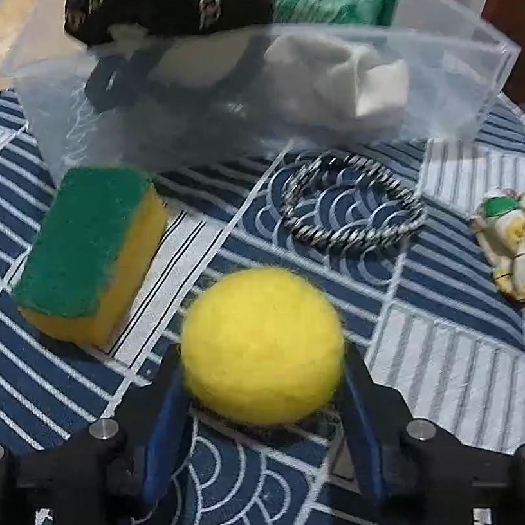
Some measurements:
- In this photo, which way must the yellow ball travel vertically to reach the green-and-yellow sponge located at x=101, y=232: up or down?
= up
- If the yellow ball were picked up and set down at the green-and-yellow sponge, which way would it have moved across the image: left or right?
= left
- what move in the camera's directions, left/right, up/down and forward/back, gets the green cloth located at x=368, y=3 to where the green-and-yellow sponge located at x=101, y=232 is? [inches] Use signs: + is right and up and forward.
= [-4.4, -5.2, -2.2]
